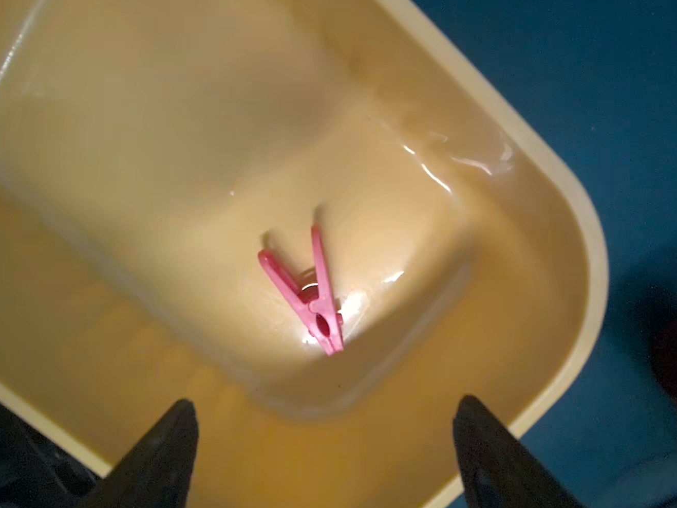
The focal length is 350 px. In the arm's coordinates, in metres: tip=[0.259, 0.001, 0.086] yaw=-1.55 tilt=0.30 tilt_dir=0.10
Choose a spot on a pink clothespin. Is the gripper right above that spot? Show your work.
Pink clothespin: at (313, 297)
Where the gripper would land: (323, 312)
Gap right in the image ≈ -0.005 m
Gap up in the image ≈ 0.007 m
Image right, in the arm's axes = (cos(yaw), sin(yaw)) = (cos(-1.55), sin(-1.55)) = (0.021, -1.000)
Image up, in the arm's axes = (-sin(yaw), cos(yaw)) = (1.000, 0.021)
Move = gap right × image right + gap up × image up = -0.005 × (0.021, -1.000) + 0.007 × (1.000, 0.021) = (0.007, 0.005) m
New position = tip + move = (0.259, 0.001) + (0.007, 0.005) = (0.266, 0.006) m
Length of the move = √(0.007² + 0.005²) = 0.009 m
Lined up (within 0.02 m)? 0.009 < 0.02, so yes
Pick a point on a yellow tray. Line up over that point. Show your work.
Yellow tray: at (144, 121)
Where the gripper would land: (323, 312)
Gap right in the image ≈ -0.082 m
Gap up in the image ≈ 0.084 m
Image right, in the arm's axes = (cos(yaw), sin(yaw)) = (cos(-1.55), sin(-1.55)) = (0.021, -1.000)
Image up, in the arm's axes = (-sin(yaw), cos(yaw)) = (1.000, 0.021)
Move = gap right × image right + gap up × image up = -0.082 × (0.021, -1.000) + 0.084 × (1.000, 0.021) = (0.082, 0.084) m
New position = tip + move = (0.259, 0.001) + (0.082, 0.084) = (0.341, 0.085) m
Length of the move = √(0.082² + 0.084²) = 0.117 m
Lined up to begin with (within 0.02 m)? 0.117 ≥ 0.02, so no
